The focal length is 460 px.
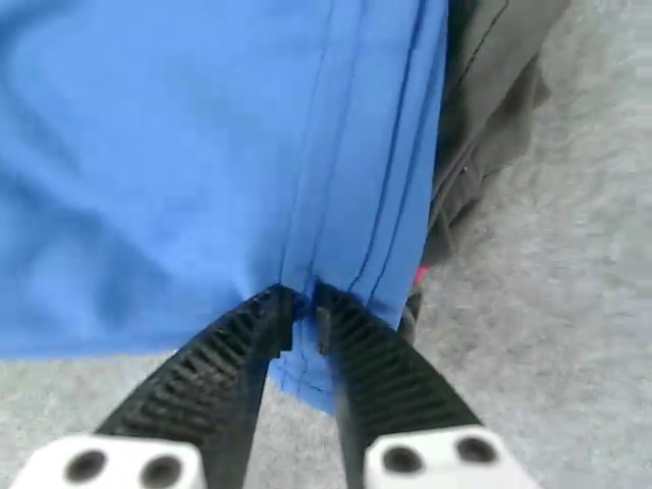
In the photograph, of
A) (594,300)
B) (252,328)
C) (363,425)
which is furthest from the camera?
(594,300)

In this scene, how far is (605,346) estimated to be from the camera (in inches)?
8.64

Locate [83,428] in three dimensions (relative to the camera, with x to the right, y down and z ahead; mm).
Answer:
(-120, 95, 234)

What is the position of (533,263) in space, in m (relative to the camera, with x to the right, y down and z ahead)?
(0.094, 0.010, 0.205)

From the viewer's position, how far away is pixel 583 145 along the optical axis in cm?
18.8

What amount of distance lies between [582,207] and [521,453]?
0.438ft

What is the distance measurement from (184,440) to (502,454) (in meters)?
0.05

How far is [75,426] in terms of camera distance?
0.769 ft

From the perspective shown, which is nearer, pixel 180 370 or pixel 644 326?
pixel 180 370

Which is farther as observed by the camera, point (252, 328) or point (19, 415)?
point (19, 415)

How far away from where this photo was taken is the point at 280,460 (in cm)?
24.2

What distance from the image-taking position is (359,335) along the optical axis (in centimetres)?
11.1

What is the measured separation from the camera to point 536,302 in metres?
0.21

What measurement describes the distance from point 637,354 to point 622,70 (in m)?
0.13

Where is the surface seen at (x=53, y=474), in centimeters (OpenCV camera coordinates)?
(-4.0, 3.5, 6.9)

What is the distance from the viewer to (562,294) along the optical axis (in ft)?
0.69

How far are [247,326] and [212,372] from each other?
1.9cm

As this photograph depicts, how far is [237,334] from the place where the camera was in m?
0.11

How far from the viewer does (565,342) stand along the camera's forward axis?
0.22 m

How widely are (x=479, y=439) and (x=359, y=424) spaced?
0.069 ft

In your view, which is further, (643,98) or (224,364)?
(643,98)

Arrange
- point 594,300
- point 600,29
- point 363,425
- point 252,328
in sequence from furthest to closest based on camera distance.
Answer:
point 594,300
point 600,29
point 252,328
point 363,425

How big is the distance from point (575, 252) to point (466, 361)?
70mm
